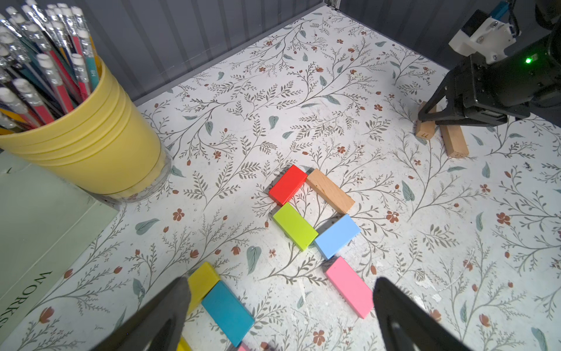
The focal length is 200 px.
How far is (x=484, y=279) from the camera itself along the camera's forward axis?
25.5cm

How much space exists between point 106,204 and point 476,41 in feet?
1.850

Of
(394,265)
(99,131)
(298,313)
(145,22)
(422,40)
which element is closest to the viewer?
(99,131)

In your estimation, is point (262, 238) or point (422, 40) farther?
point (422, 40)

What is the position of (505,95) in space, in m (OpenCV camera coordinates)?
(0.277, -0.090, 0.241)

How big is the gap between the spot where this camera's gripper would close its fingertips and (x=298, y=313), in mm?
179

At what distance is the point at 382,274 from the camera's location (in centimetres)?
25.7

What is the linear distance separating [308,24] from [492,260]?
1.916ft

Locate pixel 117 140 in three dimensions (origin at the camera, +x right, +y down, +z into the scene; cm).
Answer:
(-17.6, -3.4, 21.2)

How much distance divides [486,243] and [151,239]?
0.468 metres

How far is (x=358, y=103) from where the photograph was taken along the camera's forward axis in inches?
15.49

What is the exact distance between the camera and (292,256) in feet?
0.871

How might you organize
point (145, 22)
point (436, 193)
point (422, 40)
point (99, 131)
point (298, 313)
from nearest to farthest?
1. point (99, 131)
2. point (298, 313)
3. point (436, 193)
4. point (145, 22)
5. point (422, 40)

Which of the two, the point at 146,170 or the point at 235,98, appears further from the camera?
the point at 235,98

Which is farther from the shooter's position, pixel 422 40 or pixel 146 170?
pixel 422 40

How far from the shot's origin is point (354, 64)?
1.472ft

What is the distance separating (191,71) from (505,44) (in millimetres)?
548

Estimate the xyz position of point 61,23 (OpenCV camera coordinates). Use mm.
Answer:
(-195, -126, 175)

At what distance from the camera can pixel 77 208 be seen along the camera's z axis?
249mm

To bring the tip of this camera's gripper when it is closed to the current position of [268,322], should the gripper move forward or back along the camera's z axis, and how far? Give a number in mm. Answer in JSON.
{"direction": "forward", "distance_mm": 138}

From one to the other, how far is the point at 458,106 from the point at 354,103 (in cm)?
16.2

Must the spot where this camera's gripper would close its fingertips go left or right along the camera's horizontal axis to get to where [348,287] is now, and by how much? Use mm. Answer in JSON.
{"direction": "right", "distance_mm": 82}

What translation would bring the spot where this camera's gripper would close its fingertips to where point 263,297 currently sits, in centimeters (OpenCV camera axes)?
(-2.1, 9.2, 14.9)

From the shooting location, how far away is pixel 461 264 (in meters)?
0.262

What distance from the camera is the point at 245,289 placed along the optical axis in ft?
0.813

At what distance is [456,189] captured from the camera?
31.2 centimetres

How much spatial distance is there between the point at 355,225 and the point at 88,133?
1.029 feet
